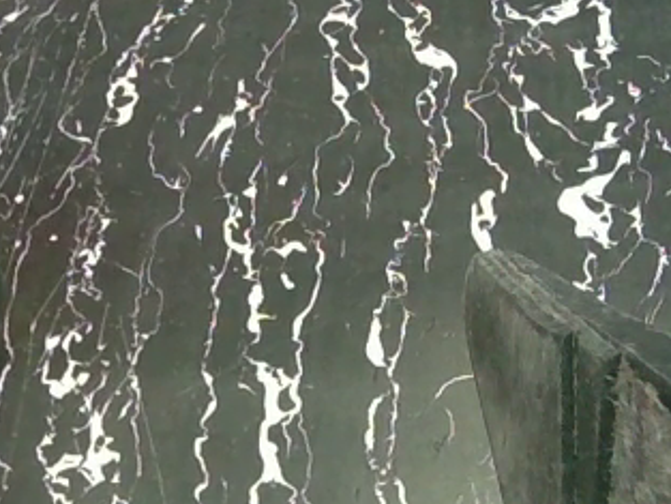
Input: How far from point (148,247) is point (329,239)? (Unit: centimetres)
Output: 11.3 centimetres
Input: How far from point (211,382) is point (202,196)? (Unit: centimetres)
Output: 12.0 centimetres
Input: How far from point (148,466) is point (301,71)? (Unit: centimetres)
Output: 26.0 centimetres
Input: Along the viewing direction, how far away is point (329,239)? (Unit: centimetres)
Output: 47.9 centimetres
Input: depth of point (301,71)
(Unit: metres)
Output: 0.542 metres
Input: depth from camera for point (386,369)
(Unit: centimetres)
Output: 43.4 centimetres
